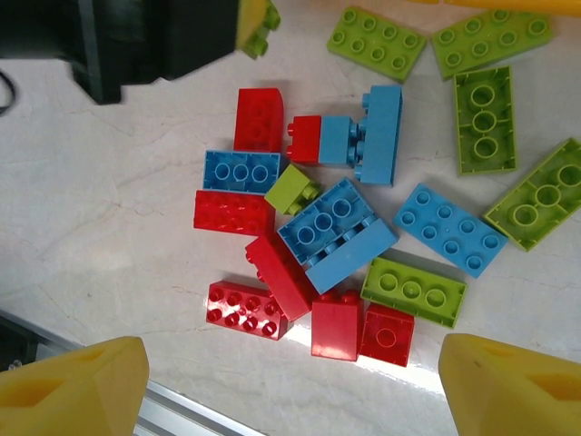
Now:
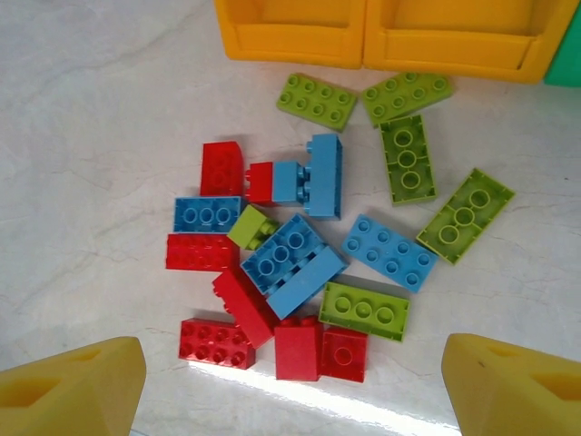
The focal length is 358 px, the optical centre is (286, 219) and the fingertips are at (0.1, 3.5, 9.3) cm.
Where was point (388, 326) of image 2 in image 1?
[438, 309]
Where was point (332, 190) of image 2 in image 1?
[390, 154]
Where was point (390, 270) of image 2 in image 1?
[450, 250]
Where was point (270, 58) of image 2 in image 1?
out of view
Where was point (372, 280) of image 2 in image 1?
[427, 258]
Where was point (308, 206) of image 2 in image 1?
[359, 171]
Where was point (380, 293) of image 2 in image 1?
[433, 274]
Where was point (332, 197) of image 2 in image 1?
[390, 162]
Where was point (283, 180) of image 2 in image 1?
[332, 138]
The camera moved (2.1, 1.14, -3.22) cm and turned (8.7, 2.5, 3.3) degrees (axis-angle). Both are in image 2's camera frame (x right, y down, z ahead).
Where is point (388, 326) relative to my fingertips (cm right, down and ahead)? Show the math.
In image 1: (438, 309)
Lens distortion: small
With the camera's turn undone = (438, 309) rotated by (-8.7, -2.5, -3.3) degrees = (433, 358)
Parallax in x = 433 - 388 = 45 px
Pixels from centre = 433 - 286 = 147 px
Depth = (focal length * move right - pixels from centre * move ahead) / parallax = (358 * 2.1 - 147 * (-3.22)) / 45 = (751.8 - (-473.34)) / 45 = 1225.14 / 45 = 27.2 cm
Right of the camera = (x - centre x) * depth / focal length = (388 - 286) * 27.2 / 358 = 7.7 cm
Down from the camera = (y - centre y) * depth / focal length = (326 - 219) * 27.2 / 358 = 8.1 cm
Offset = (right, down, depth) - fingertips = (7.7, 8.1, 27.2) - (0.1, 3.5, 9.3) = (7.6, 4.6, 17.9) cm
Would the fingertips close on that exact spot? no
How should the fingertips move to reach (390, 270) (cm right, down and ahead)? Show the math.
In image 1: (450, 250)
Lens distortion: small
With the camera's turn undone = (450, 250) rotated by (-8.7, -2.5, -3.3) degrees = (438, 296)
Parallax in x = 438 - 390 = 48 px
Pixels from centre = 438 - 286 = 152 px
Depth = (focal length * move right - pixels from centre * move ahead) / parallax = (358 * 2.1 - 152 * (-3.22)) / 48 = (751.8 - (-489.44)) / 48 = 1241.24 / 48 = 25.9 cm
Right of the camera = (x - centre x) * depth / focal length = (390 - 286) * 25.9 / 358 = 7.5 cm
Down from the camera = (y - centre y) * depth / focal length = (270 - 219) * 25.9 / 358 = 3.7 cm
Offset = (right, down, depth) - fingertips = (7.5, 3.7, 25.9) - (0.1, 3.5, 9.3) = (7.4, 0.2, 16.6) cm
Would the fingertips close on that exact spot? no
